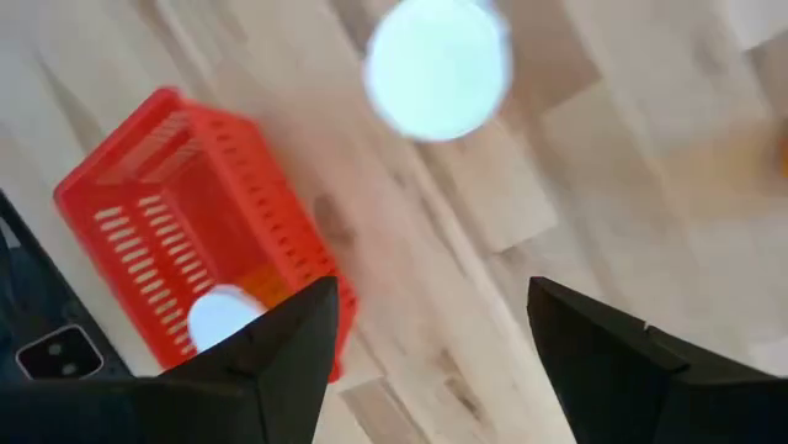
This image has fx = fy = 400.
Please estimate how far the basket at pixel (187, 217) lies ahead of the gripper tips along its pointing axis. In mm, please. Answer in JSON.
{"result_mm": 150}
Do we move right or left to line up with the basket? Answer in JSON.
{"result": "left"}
